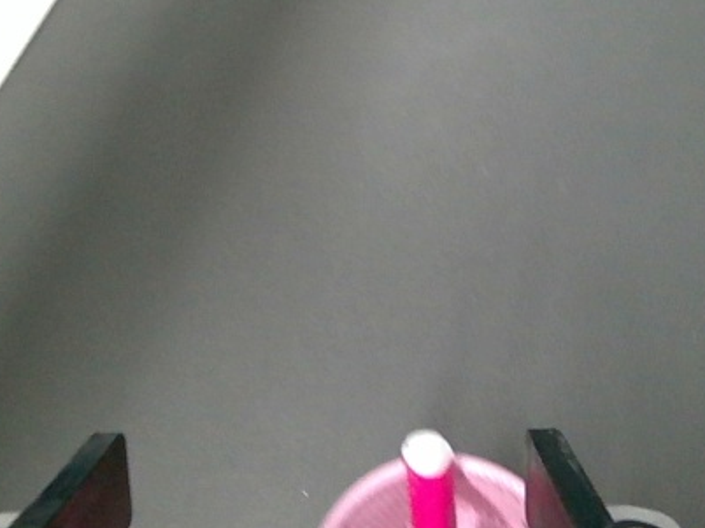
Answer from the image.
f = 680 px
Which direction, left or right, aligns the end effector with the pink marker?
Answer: Right.
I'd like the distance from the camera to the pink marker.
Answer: 21.4 centimetres, roughly.
